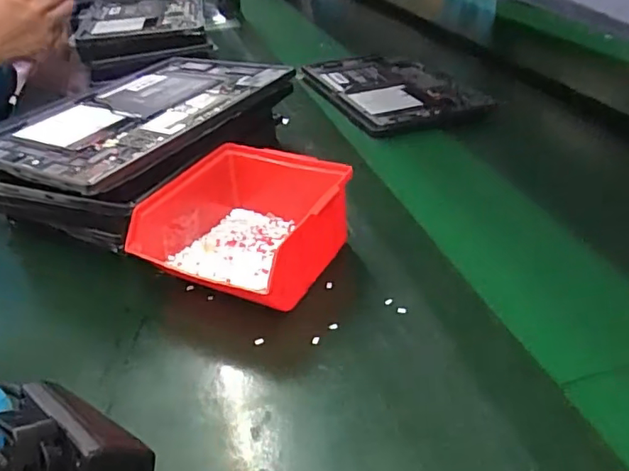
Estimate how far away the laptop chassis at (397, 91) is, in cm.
75.1
